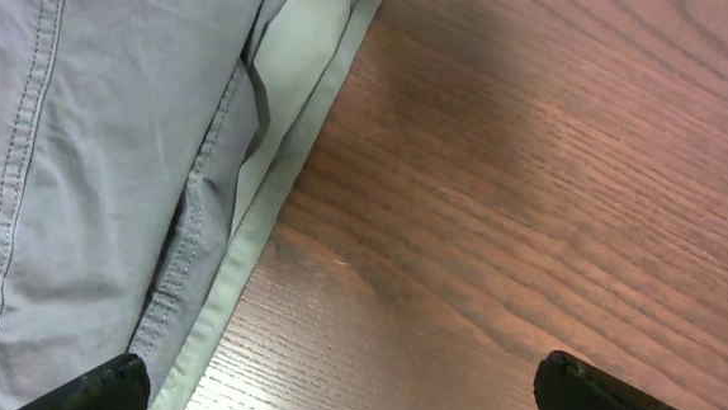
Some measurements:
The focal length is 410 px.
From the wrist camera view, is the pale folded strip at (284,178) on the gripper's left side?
yes
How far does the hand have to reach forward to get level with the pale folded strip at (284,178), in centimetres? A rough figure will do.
approx. 14 cm
